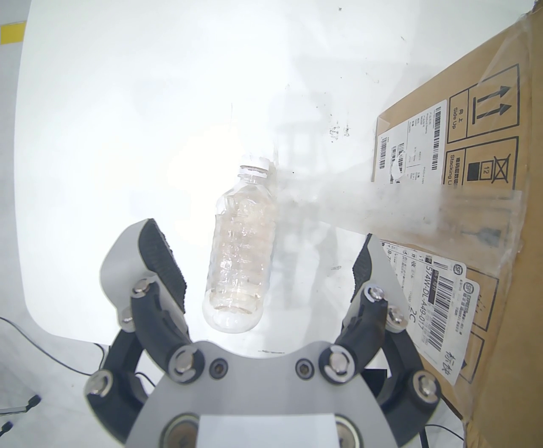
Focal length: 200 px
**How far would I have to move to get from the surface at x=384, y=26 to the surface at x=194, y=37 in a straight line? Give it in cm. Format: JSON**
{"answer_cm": 22.0}

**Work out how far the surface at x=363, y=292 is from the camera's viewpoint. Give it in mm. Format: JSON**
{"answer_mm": 81}

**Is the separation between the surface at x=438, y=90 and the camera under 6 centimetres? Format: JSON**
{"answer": false}

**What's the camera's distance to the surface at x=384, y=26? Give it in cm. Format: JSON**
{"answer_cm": 21.5}

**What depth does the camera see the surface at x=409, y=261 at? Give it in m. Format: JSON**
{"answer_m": 0.174}

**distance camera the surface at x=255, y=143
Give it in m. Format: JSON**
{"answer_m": 0.233}

